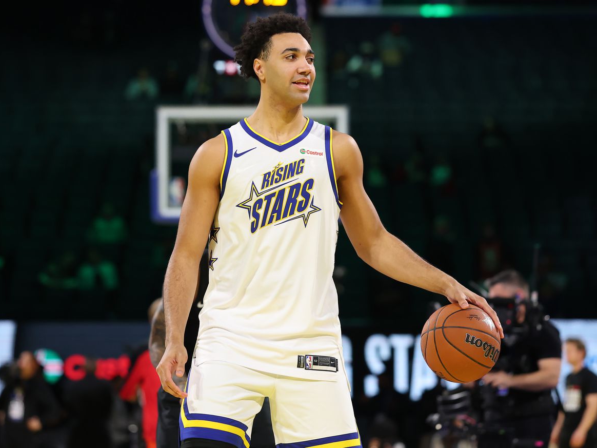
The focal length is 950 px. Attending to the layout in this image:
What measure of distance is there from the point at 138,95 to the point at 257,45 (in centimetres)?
1721

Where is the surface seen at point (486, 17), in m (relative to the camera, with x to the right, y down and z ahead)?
(4.69, -5.13, 23.60)

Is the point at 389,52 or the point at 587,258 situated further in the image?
the point at 389,52

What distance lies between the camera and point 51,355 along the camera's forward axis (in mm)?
12251

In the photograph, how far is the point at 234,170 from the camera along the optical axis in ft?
11.2

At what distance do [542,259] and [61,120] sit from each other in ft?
36.0

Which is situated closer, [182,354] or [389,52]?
[182,354]

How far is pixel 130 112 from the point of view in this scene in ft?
66.4

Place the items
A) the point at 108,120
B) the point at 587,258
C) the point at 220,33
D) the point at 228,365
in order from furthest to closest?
the point at 108,120, the point at 587,258, the point at 220,33, the point at 228,365

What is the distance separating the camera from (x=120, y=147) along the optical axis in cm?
1907

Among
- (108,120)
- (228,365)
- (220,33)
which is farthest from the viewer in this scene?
(108,120)

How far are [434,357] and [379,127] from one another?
16.4 m

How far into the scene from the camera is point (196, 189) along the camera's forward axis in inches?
134

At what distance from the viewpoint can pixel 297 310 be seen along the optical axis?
331 centimetres

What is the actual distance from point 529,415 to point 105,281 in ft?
29.6

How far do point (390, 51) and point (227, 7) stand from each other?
13627 mm

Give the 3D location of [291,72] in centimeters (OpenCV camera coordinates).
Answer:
(-3, -56, 349)

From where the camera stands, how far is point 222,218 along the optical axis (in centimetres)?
342

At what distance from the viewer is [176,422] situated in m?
4.85

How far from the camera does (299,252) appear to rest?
337 cm

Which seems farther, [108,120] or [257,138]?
[108,120]

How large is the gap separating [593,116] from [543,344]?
15.1 metres

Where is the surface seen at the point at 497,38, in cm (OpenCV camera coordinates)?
(485, -453, 2313)
